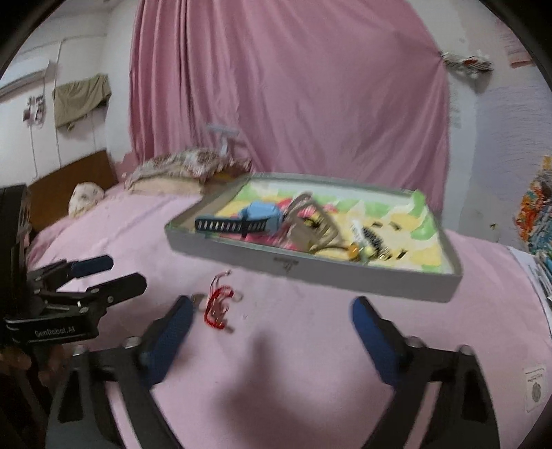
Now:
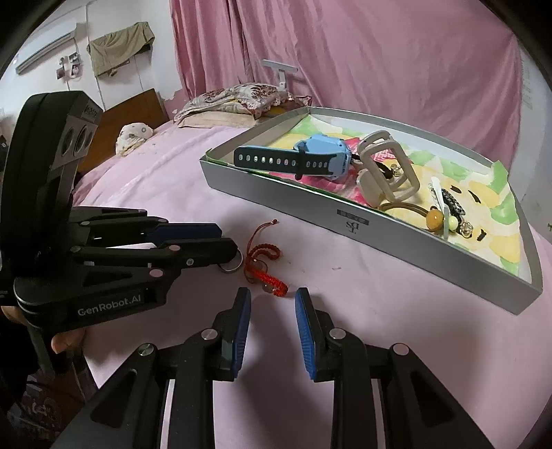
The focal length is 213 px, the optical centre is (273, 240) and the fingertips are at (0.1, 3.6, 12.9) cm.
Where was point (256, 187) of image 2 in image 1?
[212, 247]
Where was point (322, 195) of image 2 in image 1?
[261, 250]
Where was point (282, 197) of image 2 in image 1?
[232, 254]
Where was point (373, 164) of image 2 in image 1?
[300, 220]
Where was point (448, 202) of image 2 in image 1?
[367, 237]
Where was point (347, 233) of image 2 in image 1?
[285, 273]
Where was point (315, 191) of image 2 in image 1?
[256, 247]
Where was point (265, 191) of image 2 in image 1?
[219, 250]
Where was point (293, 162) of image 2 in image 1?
[239, 226]
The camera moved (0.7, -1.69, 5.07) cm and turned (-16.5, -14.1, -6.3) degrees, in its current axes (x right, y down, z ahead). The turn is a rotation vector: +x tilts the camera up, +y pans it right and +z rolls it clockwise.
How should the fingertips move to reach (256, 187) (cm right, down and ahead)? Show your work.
Match in image 1: (212, 247)
Lens distortion: too large to triangulate
Depth by eye ≈ 17.5 cm
Right of the camera = (x - centre x) * depth / focal length = (256 - 273) * 17.5 / 213 = -1.4 cm
Down from the camera = (y - centre y) * depth / focal length = (187 - 240) * 17.5 / 213 = -4.4 cm
From the fingertips = (right, down, depth) - fingertips = (-1.4, -4.4, 17.5) - (0.1, 3.6, 12.9) = (-1.5, -8.0, 4.6) cm
Between the fingers? no
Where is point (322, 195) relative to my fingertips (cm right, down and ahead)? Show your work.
Match in image 1: (261, 250)
Lens distortion: small
Without the rotation = (261, 250) rotated by (16.5, 14.1, 6.3) degrees = (317, 189)
Disparity in y = 189 - 195 = -6 px, too small to triangulate
Depth by eye ≈ 13.6 cm
Right of the camera ≈ 3.3 cm
Down from the camera ≈ -3.0 cm
From the fingertips = (right, down, depth) - fingertips = (3.3, -3.0, 13.6) - (0.1, 3.6, 12.9) = (3.2, -6.6, 0.7) cm
Between the fingers? no
